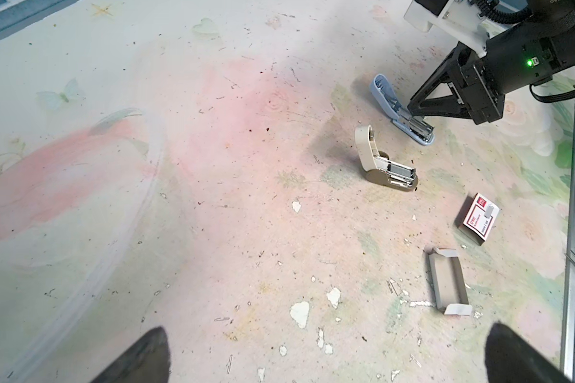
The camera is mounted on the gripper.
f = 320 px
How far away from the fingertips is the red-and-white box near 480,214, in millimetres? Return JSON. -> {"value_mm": 340}
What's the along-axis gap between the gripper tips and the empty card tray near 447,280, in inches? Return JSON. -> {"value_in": 7.2}
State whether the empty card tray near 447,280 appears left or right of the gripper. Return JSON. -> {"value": "right"}
